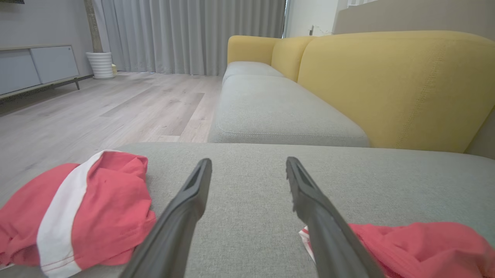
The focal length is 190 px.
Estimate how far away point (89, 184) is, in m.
0.223
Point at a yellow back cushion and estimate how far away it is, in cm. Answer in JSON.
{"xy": [289, 47], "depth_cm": 179.9}
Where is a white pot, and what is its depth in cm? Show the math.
Location: (100, 59)
Edge pixels: (91, 66), (111, 63)
Size in pixels = √((111 − 91)² + (66 − 63)²) = 20 px
Physical size ≈ 27.8 cm
Distance from the camera = focal length × physical size ÷ size in pixels = 190 × 27.8 ÷ 20 = 264.1 cm
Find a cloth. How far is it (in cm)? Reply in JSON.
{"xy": [78, 219], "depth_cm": 18.8}
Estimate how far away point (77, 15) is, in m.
2.411
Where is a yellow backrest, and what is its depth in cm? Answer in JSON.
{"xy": [406, 81], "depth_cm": 57.0}
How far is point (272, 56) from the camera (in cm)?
263.8
